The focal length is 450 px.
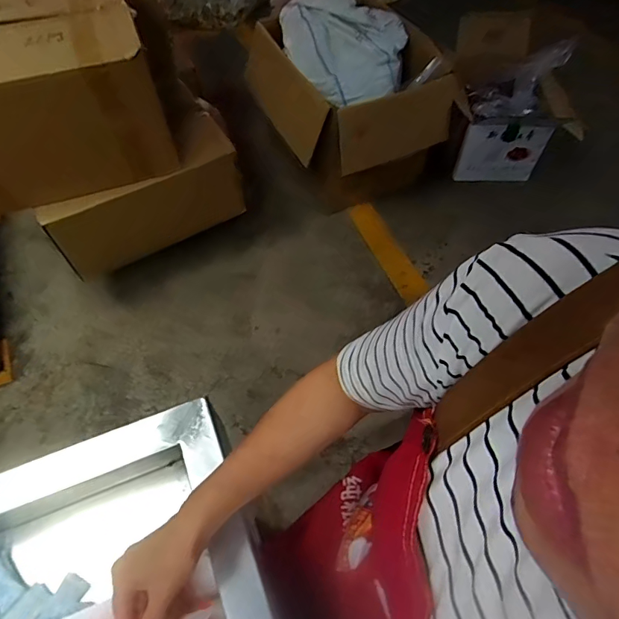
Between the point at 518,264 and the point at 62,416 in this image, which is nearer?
the point at 518,264

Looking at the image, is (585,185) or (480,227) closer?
(585,185)

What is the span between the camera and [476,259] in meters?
0.28

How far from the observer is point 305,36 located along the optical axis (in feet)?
4.82

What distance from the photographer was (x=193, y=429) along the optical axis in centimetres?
53.8

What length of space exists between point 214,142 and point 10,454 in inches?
39.22

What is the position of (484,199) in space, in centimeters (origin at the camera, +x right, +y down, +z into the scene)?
(55.3, -34.8, 141.4)

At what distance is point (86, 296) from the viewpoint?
1432 millimetres

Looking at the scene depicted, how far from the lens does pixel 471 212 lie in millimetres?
1431

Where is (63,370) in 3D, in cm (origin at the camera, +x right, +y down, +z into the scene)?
(-73.2, 18.1, 132.9)

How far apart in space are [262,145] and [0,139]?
30.17 inches

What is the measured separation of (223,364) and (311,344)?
0.27 meters

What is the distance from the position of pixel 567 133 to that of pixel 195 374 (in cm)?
130.6

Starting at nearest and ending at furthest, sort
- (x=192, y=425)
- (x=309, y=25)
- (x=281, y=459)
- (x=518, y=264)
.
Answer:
(x=518, y=264) < (x=281, y=459) < (x=192, y=425) < (x=309, y=25)

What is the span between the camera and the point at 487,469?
0.26m

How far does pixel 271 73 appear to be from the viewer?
1.40 m

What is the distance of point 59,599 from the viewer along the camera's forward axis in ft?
1.62

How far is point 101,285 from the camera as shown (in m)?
1.34

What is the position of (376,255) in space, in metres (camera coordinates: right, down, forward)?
(0.220, -0.176, 1.457)

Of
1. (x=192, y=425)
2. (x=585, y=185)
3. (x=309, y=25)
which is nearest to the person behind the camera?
(x=192, y=425)

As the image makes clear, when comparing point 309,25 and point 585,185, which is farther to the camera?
point 309,25

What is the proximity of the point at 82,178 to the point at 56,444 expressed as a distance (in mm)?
702

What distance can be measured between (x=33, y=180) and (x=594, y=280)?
3.688 ft
